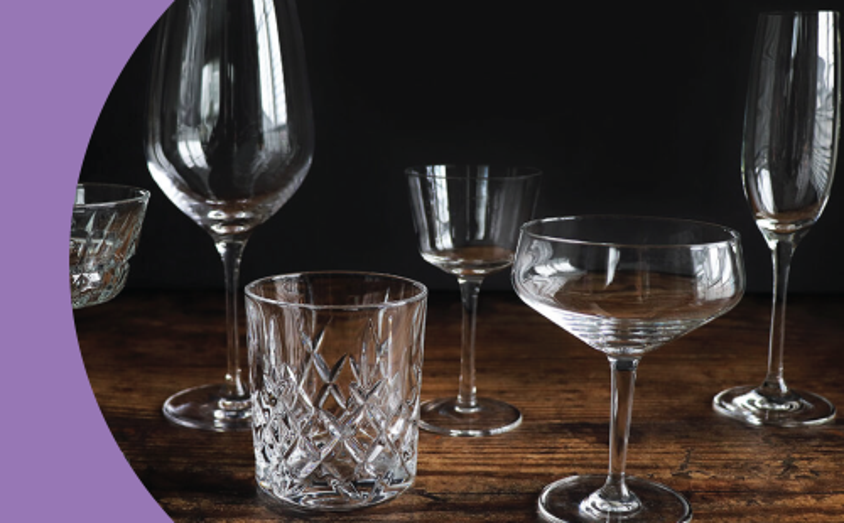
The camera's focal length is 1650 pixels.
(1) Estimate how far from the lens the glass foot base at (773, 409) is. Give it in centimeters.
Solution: Roughly 88.8 centimeters.
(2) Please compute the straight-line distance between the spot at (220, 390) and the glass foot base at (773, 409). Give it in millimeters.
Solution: Roughly 300 millimeters.
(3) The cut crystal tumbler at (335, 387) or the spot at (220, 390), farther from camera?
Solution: The spot at (220, 390).
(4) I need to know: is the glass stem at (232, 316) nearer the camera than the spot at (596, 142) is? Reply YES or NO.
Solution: YES.
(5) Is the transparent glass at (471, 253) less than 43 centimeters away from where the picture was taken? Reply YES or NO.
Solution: NO.
